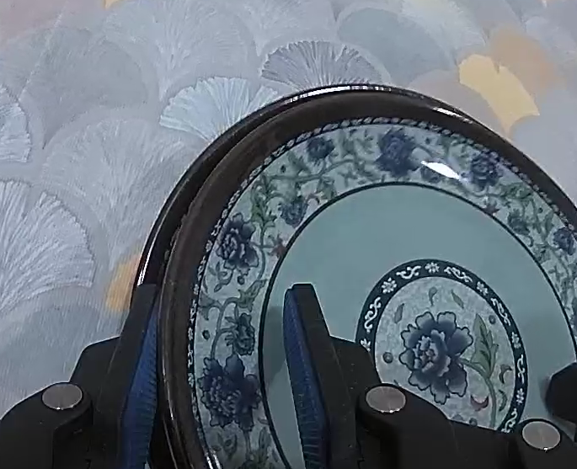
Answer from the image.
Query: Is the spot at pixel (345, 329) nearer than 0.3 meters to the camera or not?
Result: yes
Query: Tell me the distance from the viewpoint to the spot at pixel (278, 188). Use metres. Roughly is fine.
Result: 0.14 meters
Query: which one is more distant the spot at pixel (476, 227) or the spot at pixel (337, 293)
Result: the spot at pixel (476, 227)
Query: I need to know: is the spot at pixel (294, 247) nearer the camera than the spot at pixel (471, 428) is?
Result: no
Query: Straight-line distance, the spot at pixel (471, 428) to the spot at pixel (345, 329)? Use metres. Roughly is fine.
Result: 0.07 meters
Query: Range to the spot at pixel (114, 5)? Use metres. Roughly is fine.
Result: 0.18 meters
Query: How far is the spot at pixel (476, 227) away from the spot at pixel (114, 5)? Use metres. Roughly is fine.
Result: 0.16 meters
